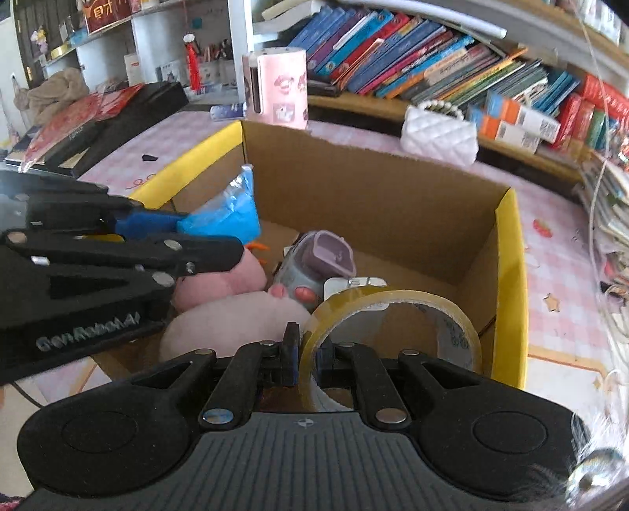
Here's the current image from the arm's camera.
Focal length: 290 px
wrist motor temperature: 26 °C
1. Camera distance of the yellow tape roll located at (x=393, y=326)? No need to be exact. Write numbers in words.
twenty-three centimetres
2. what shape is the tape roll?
It's a round ring with an open centre.
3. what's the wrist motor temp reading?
26 °C
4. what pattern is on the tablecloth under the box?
pink and white checks
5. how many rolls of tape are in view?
There is one roll of tape.
